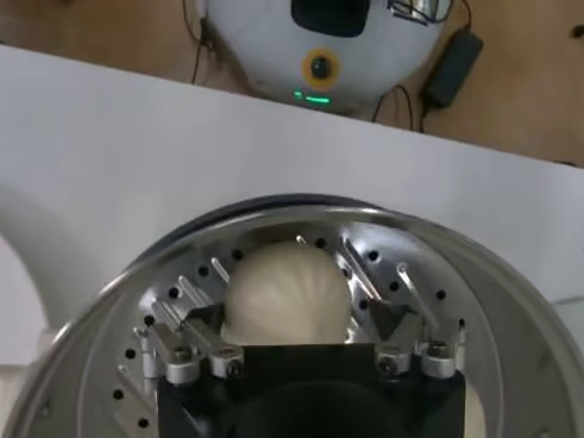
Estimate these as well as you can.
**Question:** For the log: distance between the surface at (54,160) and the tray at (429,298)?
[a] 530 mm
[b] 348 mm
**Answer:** b

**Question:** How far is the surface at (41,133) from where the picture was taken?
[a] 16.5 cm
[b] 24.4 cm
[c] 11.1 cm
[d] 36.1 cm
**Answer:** d

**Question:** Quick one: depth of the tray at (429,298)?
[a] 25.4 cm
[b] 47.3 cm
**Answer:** a

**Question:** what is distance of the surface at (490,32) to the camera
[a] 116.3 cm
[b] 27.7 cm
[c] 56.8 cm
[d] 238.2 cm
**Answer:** a

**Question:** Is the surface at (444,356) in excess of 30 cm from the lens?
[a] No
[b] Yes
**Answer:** a

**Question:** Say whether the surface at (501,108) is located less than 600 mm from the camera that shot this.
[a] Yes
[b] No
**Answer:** b

